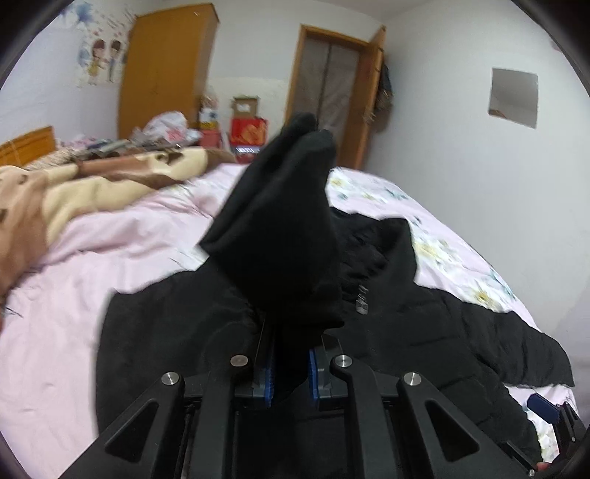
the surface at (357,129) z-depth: 198.3 cm.
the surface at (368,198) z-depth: 82.4 cm.
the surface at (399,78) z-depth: 160.2 cm.
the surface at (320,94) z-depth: 235.4 cm.
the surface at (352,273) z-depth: 38.9 cm.
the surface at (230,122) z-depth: 210.7 cm.
